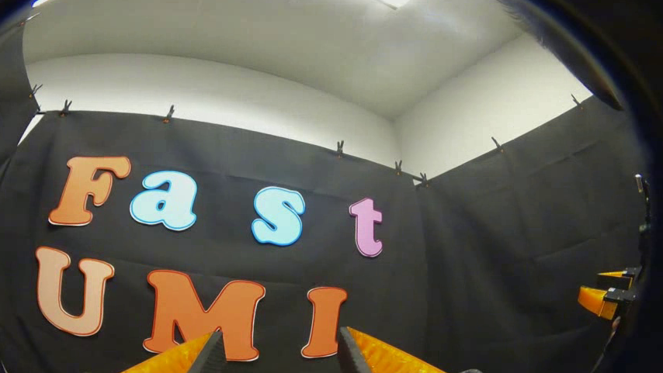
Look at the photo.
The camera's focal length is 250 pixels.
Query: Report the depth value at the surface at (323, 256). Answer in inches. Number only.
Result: 28.3
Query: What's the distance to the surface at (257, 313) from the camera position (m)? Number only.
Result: 0.579
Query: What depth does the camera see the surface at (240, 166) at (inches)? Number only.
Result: 29.9
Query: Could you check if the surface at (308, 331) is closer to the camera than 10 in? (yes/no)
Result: No.
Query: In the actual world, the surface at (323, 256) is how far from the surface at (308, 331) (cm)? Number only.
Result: 26.6
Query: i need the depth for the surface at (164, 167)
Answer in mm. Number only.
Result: 664
